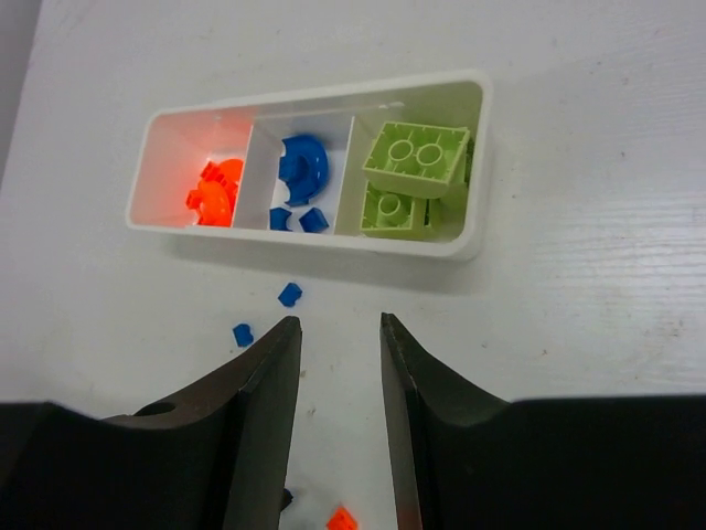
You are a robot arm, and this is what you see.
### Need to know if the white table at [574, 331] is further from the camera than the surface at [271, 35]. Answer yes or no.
no

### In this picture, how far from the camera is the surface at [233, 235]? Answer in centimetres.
28.0 cm

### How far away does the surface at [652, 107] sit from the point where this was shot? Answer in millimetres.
235 mm

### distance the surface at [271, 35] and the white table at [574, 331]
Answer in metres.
0.344 m

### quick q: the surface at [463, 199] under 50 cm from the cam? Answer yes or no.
yes

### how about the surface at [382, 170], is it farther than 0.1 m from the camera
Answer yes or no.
yes

